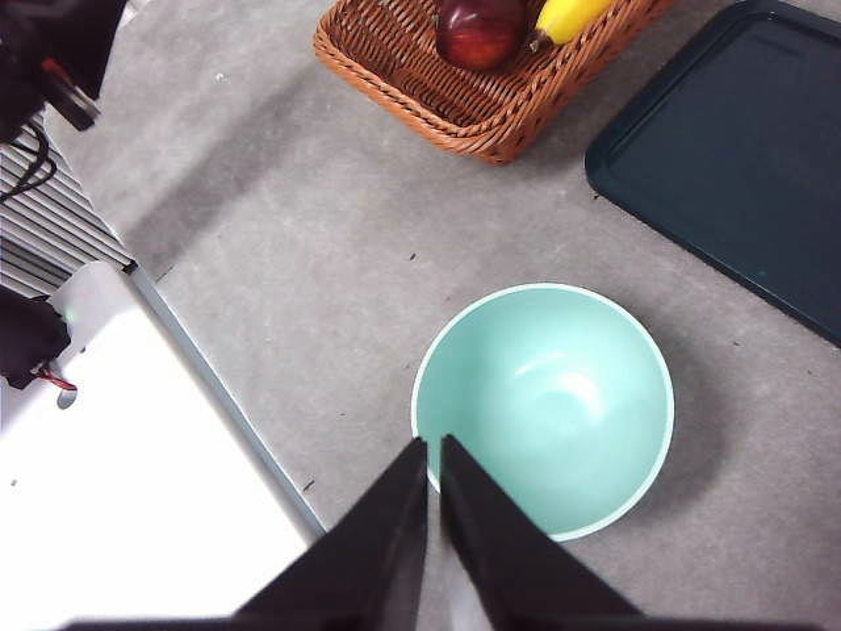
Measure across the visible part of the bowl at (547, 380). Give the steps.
Real span ≈ 11.9 cm
Edge pixels: (427, 352), (665, 455)
Span in the image = √((665 - 427)² + (455 - 352)²) = 259 px
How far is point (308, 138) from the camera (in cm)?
47.5
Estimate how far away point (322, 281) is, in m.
0.412
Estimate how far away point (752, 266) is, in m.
0.311
